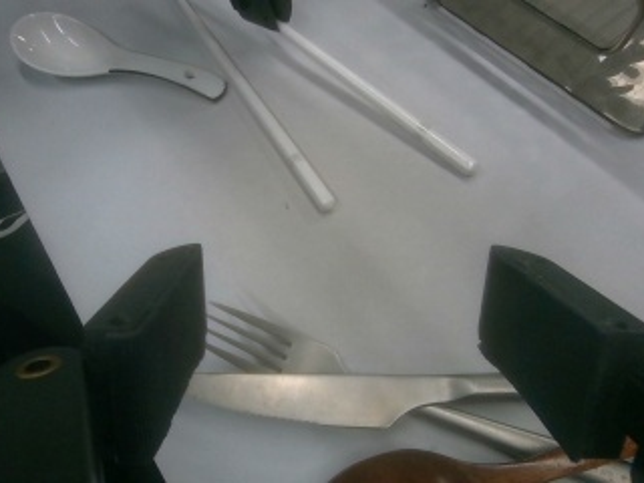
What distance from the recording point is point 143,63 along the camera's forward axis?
0.848 feet

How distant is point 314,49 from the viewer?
0.261m

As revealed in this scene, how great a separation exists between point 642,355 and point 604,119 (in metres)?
0.203

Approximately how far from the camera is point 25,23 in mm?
254

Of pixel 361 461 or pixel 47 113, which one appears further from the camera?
pixel 47 113

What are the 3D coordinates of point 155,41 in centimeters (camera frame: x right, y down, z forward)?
(-10.5, -12.7, 27.2)

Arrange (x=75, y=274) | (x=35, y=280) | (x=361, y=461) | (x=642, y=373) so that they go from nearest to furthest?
(x=642, y=373) → (x=361, y=461) → (x=75, y=274) → (x=35, y=280)

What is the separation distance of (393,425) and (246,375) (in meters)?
0.062

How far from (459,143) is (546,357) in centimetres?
16.7

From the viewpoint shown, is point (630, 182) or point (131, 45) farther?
point (131, 45)

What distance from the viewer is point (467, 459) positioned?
16.9 centimetres

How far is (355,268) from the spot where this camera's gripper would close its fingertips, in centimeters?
9.2

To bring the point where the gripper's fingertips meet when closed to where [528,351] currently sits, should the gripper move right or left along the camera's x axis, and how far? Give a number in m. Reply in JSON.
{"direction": "right", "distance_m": 0.036}

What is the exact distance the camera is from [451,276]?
0.200 meters

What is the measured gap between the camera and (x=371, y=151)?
9.04 inches

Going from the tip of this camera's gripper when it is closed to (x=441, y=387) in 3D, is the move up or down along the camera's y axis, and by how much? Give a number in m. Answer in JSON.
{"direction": "down", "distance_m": 0.050}

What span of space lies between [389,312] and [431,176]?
74 millimetres

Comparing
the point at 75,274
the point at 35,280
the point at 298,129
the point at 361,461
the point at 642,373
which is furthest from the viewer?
the point at 35,280

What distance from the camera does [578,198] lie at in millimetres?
213

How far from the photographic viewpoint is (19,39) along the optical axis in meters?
0.252

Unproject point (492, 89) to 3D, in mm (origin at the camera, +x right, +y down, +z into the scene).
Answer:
(93, -83, 242)

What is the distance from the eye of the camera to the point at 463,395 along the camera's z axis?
0.562 ft

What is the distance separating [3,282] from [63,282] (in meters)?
0.083

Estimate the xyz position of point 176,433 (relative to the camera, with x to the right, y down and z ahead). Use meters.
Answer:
(-0.060, 0.079, 0.176)

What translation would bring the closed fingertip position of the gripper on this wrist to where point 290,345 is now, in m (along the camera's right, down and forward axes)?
(-0.017, 0.038, 0.073)

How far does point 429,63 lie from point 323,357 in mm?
176
